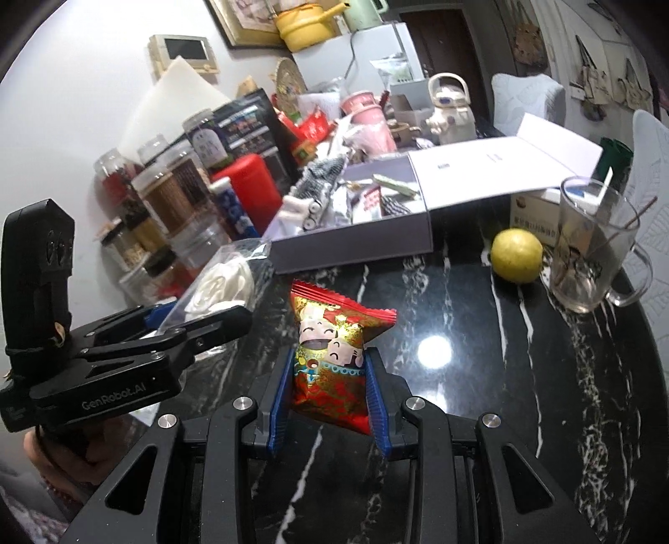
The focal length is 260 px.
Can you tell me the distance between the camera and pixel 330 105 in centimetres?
54.9

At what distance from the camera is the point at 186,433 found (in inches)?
2.45

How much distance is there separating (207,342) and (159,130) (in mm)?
546

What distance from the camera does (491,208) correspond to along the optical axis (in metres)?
0.322

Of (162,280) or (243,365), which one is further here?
(162,280)

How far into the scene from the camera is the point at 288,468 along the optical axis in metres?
0.174

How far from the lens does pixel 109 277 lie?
0.343m

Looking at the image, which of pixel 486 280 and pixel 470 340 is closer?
pixel 470 340

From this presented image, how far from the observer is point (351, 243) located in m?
0.314

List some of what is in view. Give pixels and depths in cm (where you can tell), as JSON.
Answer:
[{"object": "lemon", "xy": [517, 255], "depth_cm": 19.4}, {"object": "red snack packet", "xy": [335, 352], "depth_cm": 10.5}, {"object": "bag", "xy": [222, 289], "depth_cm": 15.2}, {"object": "glass mug", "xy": [590, 260]}]

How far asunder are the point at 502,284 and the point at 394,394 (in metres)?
0.224

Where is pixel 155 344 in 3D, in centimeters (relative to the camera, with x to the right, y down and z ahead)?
(-8.2, 2.8, 9.9)

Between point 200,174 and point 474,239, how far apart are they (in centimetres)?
40.2

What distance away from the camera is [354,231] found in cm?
30.0

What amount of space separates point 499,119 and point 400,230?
761 mm

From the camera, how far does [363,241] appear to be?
0.309 meters

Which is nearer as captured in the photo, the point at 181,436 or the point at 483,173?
the point at 181,436

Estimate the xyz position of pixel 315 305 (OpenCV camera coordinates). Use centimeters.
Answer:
(-0.6, 0.9, 11.9)
